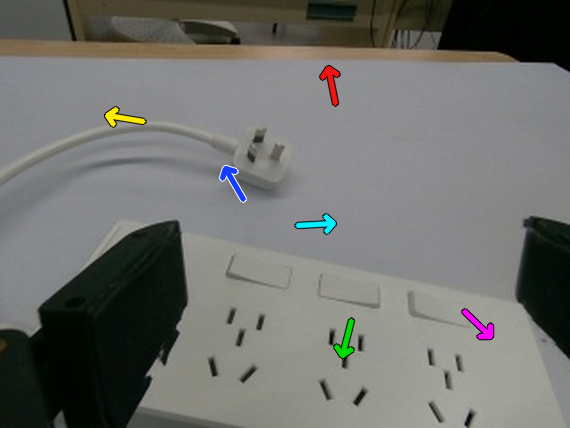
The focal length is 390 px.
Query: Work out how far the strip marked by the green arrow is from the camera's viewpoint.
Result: 15.9 centimeters
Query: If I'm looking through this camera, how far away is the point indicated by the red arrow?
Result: 45.2 centimeters
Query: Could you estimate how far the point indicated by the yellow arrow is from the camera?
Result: 31.6 centimeters
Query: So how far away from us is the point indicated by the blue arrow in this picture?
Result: 28.5 centimeters
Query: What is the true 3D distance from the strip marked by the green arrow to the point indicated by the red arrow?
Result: 37.4 centimeters
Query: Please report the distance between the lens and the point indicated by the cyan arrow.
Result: 25.7 centimeters
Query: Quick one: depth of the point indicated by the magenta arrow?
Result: 17.4 centimeters
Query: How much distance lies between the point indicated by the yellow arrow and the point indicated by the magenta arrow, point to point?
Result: 30.8 centimeters
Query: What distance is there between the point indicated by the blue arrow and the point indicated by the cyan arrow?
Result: 9.0 centimeters
